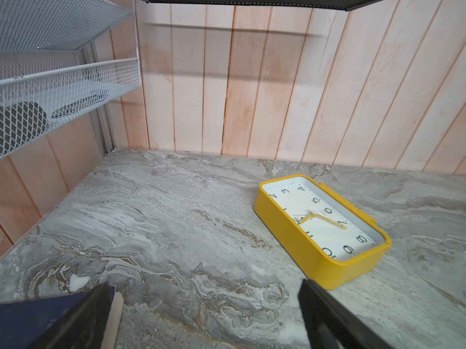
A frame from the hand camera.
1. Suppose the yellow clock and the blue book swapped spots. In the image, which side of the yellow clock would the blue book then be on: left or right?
right
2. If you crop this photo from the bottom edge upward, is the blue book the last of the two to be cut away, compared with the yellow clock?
no
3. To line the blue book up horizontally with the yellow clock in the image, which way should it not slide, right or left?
left
